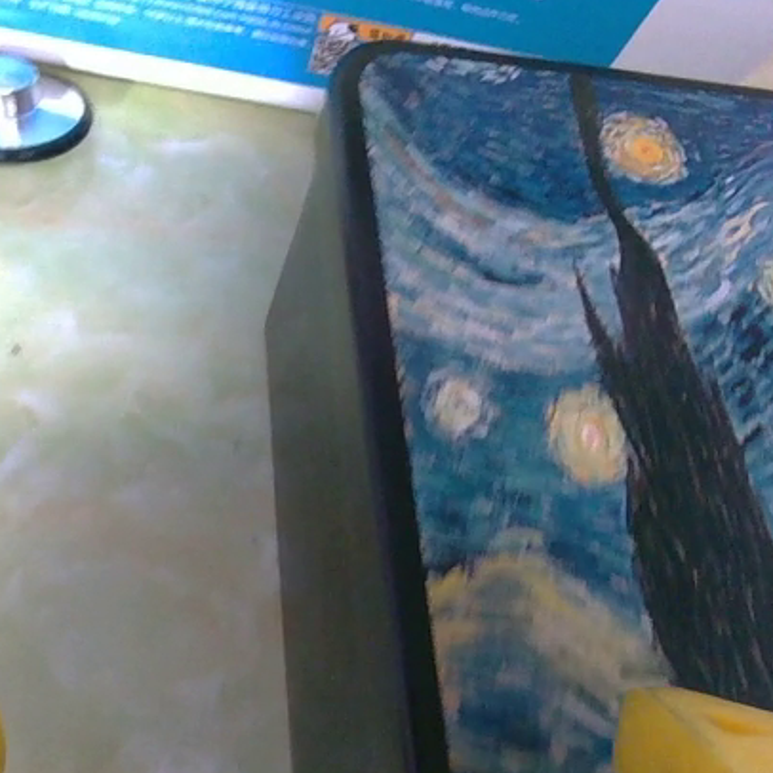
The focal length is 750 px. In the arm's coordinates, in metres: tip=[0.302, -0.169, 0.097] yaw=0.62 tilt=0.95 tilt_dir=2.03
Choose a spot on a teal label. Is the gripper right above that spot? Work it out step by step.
Teal label: pixel (263, 16)
Going straight down, the gripper lands at: (225, 719)
Error right in the image ≈ -0.006 m (as if seen from straight overhead; perspective puts the point's pixel right of the landing spot)
Error up in the image ≈ 0.171 m
Image right, in the arm's axes = (cos(yaw), sin(yaw)) = (cos(0.62), sin(0.62)) = (0.814, 0.581)
Image up, in the arm's axes = (-sin(yaw), cos(yaw)) = (-0.581, 0.814)
Move = error right · image right + error up · image up = -0.006 · (0.814, 0.581) + 0.171 · (-0.581, 0.814) = (-0.104, 0.136) m
New position = tip + move = (0.302, -0.169) + (-0.104, 0.136) = (0.198, -0.033) m
Distance to move = √((-0.104)² + 0.136²) = 0.171 m
Lined up (within 0.02 m)? 0.171 ≥ 0.02, so no
